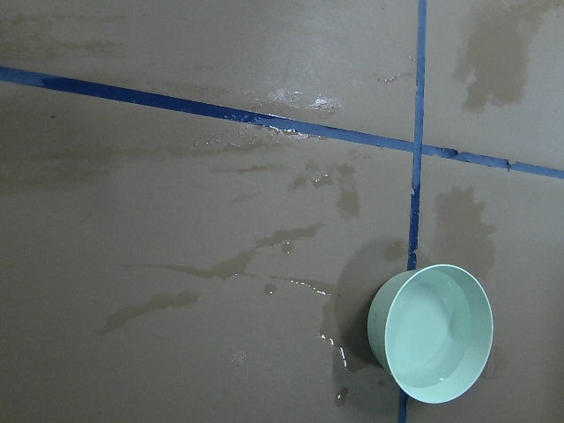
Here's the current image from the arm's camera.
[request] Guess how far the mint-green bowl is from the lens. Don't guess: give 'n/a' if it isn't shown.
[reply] 39.5 cm
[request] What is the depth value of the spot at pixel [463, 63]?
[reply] 43.2 cm
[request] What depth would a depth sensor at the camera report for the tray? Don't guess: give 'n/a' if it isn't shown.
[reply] n/a
